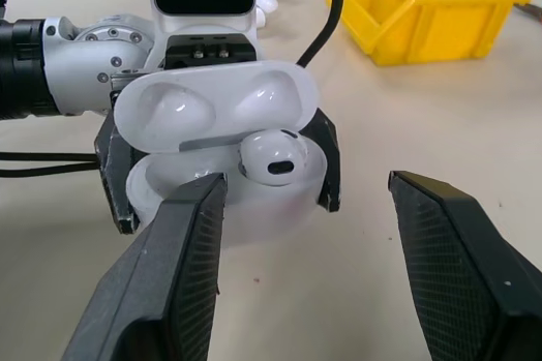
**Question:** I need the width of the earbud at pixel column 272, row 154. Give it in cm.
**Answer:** Approx. 1.8 cm

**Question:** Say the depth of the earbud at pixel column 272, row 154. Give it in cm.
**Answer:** Approx. 10.5 cm

